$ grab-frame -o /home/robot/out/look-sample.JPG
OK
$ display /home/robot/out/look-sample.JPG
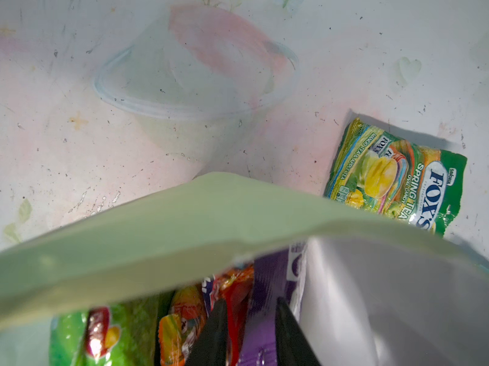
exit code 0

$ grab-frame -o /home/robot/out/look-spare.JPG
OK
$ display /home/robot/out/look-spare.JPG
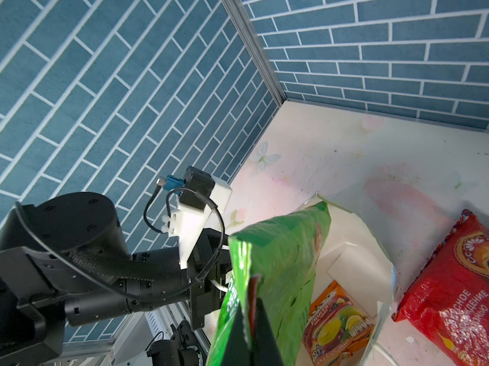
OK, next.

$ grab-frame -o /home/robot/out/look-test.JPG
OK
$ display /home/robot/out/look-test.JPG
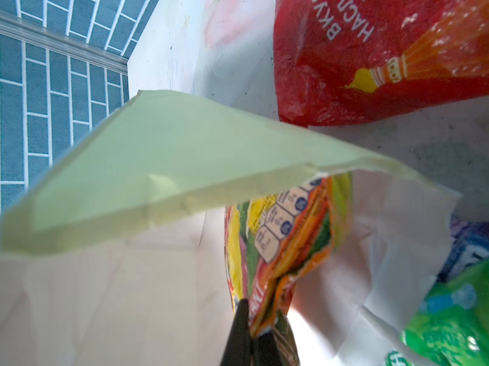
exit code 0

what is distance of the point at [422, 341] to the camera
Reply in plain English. Looks like 10.9cm.
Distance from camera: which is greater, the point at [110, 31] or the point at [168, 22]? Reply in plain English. The point at [110, 31] is more distant.
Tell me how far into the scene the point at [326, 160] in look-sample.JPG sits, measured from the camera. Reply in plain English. Close to 29.7cm.
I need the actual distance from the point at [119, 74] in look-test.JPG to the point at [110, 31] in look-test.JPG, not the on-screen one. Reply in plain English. It comes to 11.9cm.
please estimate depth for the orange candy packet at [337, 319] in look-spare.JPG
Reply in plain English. Estimated at 34.0cm.
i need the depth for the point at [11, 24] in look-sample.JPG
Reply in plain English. It's about 28.2cm away.
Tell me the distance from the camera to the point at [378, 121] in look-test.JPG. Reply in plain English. 16.0cm from the camera.
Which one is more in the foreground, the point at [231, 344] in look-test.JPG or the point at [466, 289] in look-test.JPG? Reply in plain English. The point at [231, 344] in look-test.JPG, by the look of it.
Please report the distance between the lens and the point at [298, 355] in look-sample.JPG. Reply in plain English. Maybe 6.1cm.
